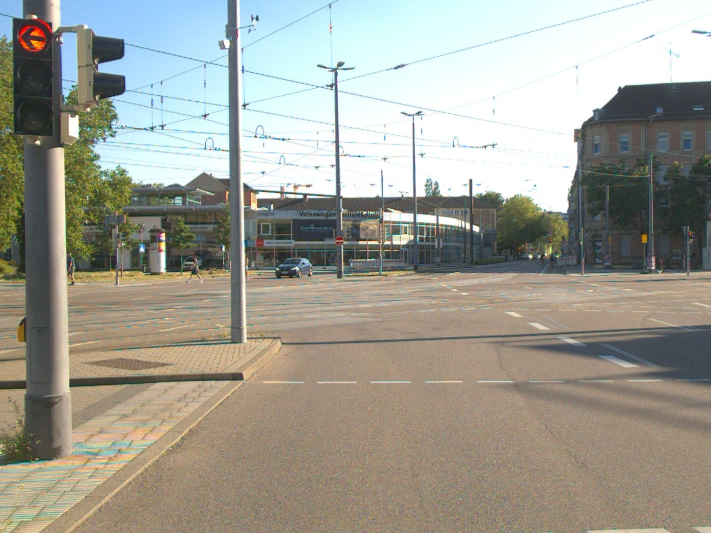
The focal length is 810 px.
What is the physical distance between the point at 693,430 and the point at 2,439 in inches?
240

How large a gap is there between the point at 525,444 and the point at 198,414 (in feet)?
10.4

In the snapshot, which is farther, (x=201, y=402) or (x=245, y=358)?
(x=245, y=358)

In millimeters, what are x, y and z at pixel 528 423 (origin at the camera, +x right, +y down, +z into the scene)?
(1645, 1431, 7670)

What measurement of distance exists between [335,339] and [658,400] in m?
7.46

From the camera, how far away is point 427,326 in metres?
18.4

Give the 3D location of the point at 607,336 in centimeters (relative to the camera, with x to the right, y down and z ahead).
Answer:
(513, 136, 1635)

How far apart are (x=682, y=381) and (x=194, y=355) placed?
6.81 m

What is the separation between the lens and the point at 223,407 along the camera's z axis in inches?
330

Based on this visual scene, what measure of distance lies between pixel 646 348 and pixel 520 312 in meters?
7.58

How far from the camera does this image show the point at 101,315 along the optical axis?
22.9 m

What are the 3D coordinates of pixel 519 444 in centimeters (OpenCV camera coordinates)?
(139, 144, 684)

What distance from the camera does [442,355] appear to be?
43.7 ft

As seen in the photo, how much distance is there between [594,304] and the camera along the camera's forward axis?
2538 centimetres

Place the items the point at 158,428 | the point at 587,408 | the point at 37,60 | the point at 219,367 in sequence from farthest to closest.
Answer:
the point at 219,367 → the point at 587,408 → the point at 158,428 → the point at 37,60

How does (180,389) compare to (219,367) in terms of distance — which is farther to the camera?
(219,367)

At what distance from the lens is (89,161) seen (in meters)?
70.6

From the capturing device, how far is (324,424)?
765 cm

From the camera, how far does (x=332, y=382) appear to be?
33.9ft

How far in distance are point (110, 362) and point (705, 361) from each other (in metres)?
9.06

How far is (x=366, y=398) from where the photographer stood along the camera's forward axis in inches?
357

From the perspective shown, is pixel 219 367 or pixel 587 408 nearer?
pixel 587 408

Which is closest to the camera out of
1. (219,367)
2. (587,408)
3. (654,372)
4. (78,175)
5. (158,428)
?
(158,428)
